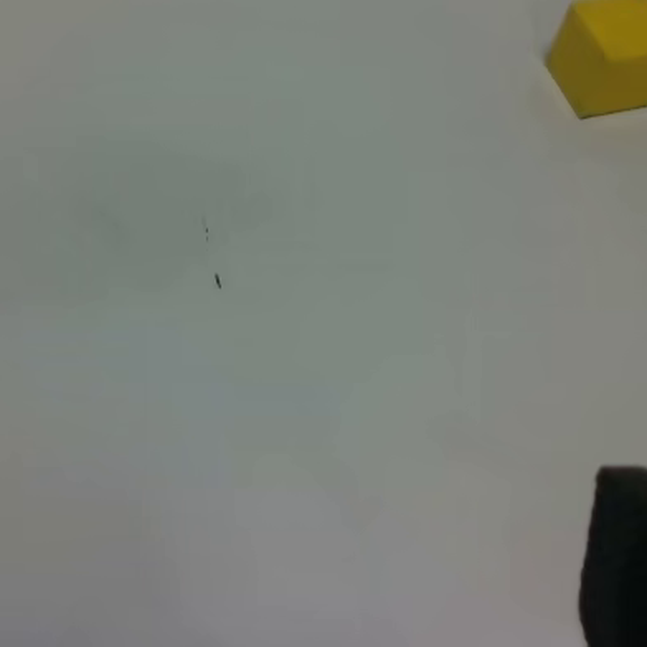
The off-center distance of the loose yellow cube at 613,55 from the gripper centerline is 6.3 inches to the right.
Moving straight along its axis, the tool tip reaches the level of the loose yellow cube at 613,55 after 13.4 inches.
